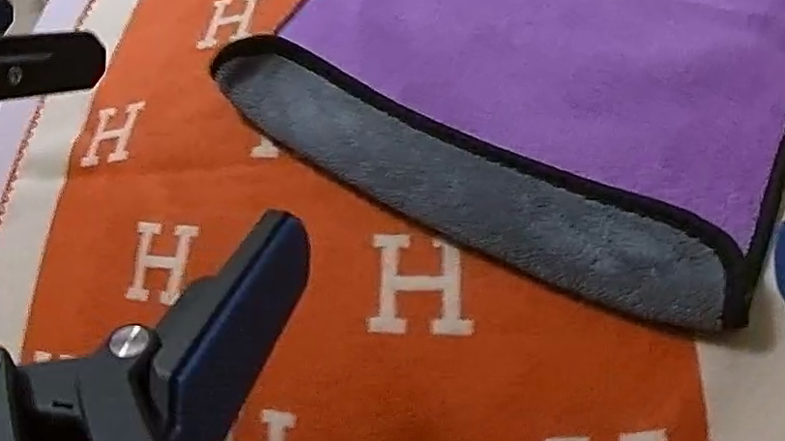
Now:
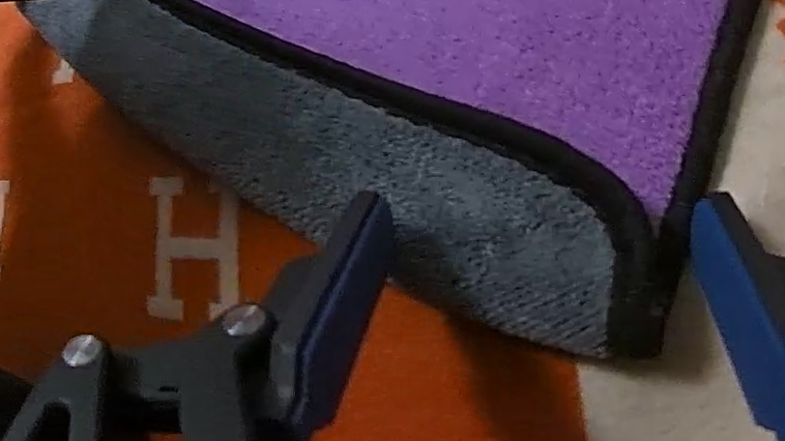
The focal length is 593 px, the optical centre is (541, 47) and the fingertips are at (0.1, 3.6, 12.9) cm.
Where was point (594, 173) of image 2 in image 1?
[711, 231]
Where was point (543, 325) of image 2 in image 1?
[684, 311]
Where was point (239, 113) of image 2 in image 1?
[471, 193]
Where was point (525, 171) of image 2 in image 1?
[672, 229]
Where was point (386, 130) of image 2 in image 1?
[583, 207]
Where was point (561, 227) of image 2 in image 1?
[693, 259]
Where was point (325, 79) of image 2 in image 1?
[538, 175]
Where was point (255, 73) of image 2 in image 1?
[484, 168]
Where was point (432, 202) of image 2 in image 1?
[615, 247]
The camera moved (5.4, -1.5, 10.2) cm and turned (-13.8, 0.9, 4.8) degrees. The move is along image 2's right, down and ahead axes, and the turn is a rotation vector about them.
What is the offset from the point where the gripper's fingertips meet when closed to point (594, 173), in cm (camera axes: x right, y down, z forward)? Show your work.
Match in image 1: (711, 231)
Lens distortion: too large to triangulate
Depth by eye ≈ 12.1 cm
Right of the camera = (x − centre x) × depth / focal length = (594 − 541) × 12.1 / 593 = 1.1 cm
Down from the camera = (y − centre y) × depth / focal length = (173 − 47) × 12.1 / 593 = 2.6 cm
From the fingertips = (right, down, depth) − fingertips = (1.1, 2.6, 12.1) − (0.1, 3.6, 12.9) = (1.0, -1.0, -0.8) cm
Between the fingers? maybe
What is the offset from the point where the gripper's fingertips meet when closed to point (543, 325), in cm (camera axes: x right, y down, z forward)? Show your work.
Match in image 1: (684, 311)
Lens distortion: large, but it mostly cancels out here
With the camera's turn undone = (684, 311) rotated by (13.8, -0.9, -4.8) degrees = (679, 142)
Shift in y = 142 − 325 = -183 px
Pixels from centre = 142 − 47 = 95 px
Depth = (focal length × move down − pixels from centre × move ahead) / shift = (593 × (-1.5) − 95 × 10.2) / (-183) = (-889.5 − 969) / (-183) = -1858.5 / (-183) = 10.2 cm
Right of the camera ≈ 0.0 cm
Down from the camera ≈ 5.2 cm
From the fingertips = (right, down, depth) − fingertips = (0.0, 5.2, 10.2) − (0.1, 3.6, 12.9) = (-0.1, 1.6, -2.7) cm
Between the fingers? maybe
